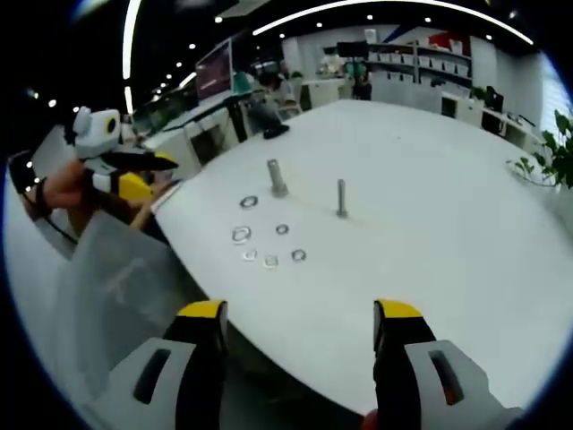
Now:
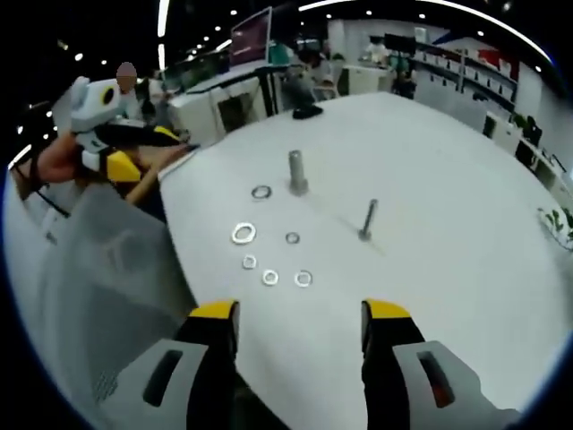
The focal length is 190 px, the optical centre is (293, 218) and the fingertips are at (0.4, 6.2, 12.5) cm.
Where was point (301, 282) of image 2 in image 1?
[297, 259]
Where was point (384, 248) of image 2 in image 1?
[361, 220]
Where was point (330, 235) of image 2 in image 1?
[314, 220]
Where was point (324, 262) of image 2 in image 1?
[313, 241]
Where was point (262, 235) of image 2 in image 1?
[256, 232]
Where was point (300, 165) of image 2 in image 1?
[278, 172]
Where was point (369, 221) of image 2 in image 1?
[342, 200]
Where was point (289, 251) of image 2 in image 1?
[281, 239]
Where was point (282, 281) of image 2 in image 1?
[280, 263]
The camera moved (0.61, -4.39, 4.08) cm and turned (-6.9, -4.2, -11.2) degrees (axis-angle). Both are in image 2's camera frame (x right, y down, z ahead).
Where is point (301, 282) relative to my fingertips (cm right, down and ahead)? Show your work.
In image 1: (297, 259)
Lens distortion: small
Without the rotation = (297, 259) rotated by (6.9, 4.2, 11.2) degrees = (305, 237)
Shift in y = 237 - 282 = -45 px
Pixels from centre = 237 - 218 = 19 px
Depth = (focal length * move down - pixels from centre * move ahead) / shift = (190 * (-4.39) - 19 * 4.08) / (-45) = (-834.1 - 77.52) / (-45) = -911.62 / (-45) = 20.3 cm
Right of the camera: about 1.0 cm
Down from the camera: about 7.1 cm
From the fingertips = (right, down, depth) - fingertips = (1.0, 7.1, 20.3) - (0.4, 6.2, 12.5) = (0.6, 0.9, 7.8) cm
Between the fingers? no
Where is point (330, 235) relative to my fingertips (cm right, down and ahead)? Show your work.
In image 1: (314, 220)
Lens distortion: small
Without the rotation = (314, 220) rotated by (6.9, 4.2, 11.2) degrees = (330, 203)
Shift in y = 203 - 235 = -32 px
Pixels from centre = 203 - 218 = -15 px
Depth = (focal length * move down - pixels from centre * move ahead) / shift = (190 * (-4.39) - (-15) * 4.08) / (-32) = (-834.1 - (-61.2)) / (-32) = -772.9 / (-32) = 24.2 cm
Right of the camera: about 4.9 cm
Down from the camera: about 2.1 cm
From the fingertips = (right, down, depth) - fingertips = (4.9, 2.1, 24.2) - (0.4, 6.2, 12.5) = (4.5, -4.1, 11.7) cm
Between the fingers? no
